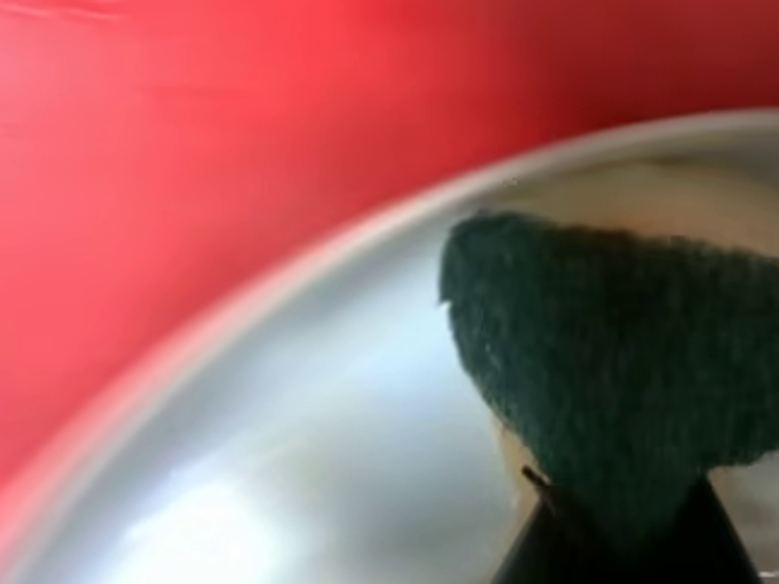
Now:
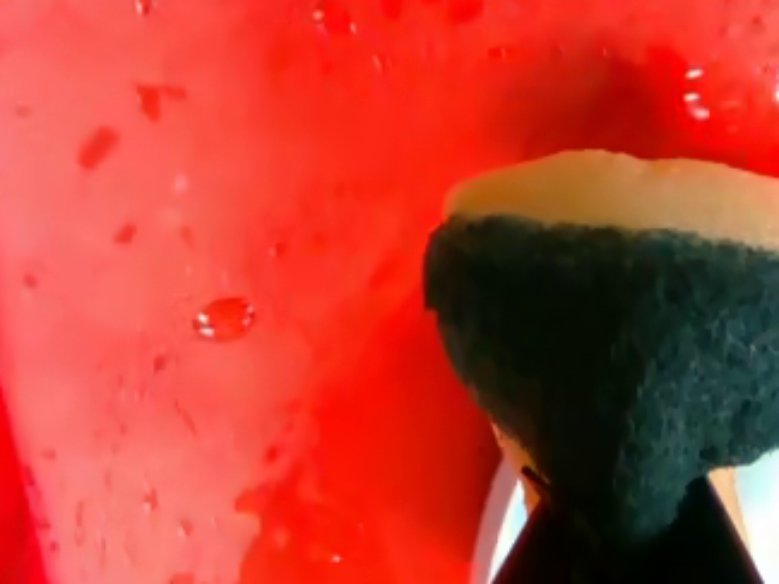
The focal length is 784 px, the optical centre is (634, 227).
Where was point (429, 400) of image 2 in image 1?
out of view
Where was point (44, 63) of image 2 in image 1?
out of view
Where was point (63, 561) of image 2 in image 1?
out of view
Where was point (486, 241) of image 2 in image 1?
on the gripper
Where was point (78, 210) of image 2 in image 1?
out of view
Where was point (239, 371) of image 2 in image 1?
out of view
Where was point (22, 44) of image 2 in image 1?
out of view
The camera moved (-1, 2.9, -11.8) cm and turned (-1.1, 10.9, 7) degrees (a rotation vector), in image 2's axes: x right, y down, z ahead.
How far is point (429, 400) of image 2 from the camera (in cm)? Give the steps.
In image 1: out of view, so can't triangulate
Depth: about 20.8 cm
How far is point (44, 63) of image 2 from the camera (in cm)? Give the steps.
In image 1: out of view, so can't triangulate
Depth: about 14.9 cm
